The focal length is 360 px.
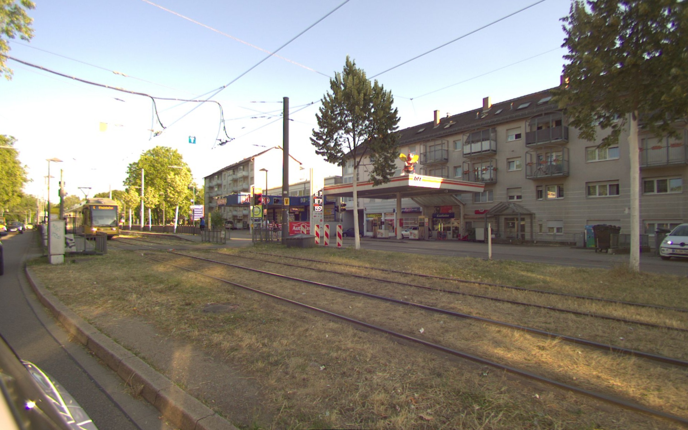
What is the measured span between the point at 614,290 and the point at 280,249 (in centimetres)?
1345

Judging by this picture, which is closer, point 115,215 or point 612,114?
point 612,114

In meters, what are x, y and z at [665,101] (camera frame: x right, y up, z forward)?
(6.98, 2.32, 7.62)

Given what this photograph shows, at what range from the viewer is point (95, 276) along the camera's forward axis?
8985mm

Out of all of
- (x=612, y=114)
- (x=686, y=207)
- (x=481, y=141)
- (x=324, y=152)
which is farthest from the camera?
(x=481, y=141)

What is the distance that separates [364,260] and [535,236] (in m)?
27.1

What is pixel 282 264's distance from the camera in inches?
475

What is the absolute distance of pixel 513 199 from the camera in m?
35.6

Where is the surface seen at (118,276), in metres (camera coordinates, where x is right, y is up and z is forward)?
(-5.41, -1.50, 8.77)

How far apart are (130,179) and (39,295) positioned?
72.8 meters

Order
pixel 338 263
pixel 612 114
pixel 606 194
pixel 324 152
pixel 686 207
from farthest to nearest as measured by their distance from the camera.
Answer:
pixel 606 194 → pixel 686 207 → pixel 324 152 → pixel 338 263 → pixel 612 114

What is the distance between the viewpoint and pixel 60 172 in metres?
14.1

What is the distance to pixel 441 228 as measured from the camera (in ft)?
139

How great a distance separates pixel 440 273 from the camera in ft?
32.8

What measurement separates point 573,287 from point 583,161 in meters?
28.4

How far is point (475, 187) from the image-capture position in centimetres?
3393

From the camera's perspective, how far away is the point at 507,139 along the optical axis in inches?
1421

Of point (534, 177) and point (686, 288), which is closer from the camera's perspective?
point (686, 288)

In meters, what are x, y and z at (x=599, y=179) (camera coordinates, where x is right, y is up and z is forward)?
(21.66, 2.78, 29.70)

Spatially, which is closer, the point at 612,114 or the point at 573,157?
the point at 612,114

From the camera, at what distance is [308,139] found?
1537 centimetres

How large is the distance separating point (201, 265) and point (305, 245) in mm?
6292

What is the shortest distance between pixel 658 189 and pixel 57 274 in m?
36.2
